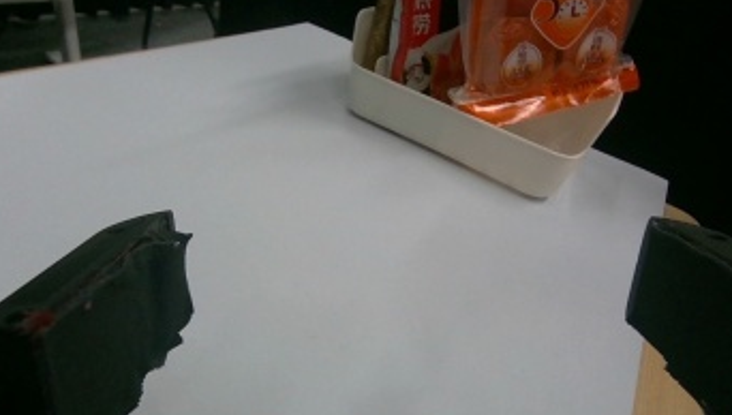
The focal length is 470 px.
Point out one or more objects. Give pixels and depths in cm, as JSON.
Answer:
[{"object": "white tray", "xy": [486, 140], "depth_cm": 39.3}]

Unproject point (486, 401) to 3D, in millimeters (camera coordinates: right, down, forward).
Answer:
(61, 97, 231)

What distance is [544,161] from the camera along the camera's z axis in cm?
37.6

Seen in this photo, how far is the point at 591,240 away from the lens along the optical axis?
0.377 metres

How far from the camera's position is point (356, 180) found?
0.367 metres

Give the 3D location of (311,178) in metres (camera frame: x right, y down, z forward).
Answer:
(-0.042, -0.022, 0.355)

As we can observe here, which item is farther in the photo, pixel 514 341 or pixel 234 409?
pixel 514 341

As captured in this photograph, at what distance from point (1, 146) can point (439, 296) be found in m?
0.299

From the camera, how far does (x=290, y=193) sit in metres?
0.333

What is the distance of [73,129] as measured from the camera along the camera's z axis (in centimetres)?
33.5

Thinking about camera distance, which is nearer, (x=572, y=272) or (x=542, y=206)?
(x=572, y=272)

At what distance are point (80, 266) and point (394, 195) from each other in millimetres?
303

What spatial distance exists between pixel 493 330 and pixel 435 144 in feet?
0.656

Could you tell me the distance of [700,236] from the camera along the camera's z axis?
8.1cm

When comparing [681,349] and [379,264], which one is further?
[379,264]

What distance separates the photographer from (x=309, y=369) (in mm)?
222

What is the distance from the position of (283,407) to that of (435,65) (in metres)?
0.330

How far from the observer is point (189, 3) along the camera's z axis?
2.422 meters
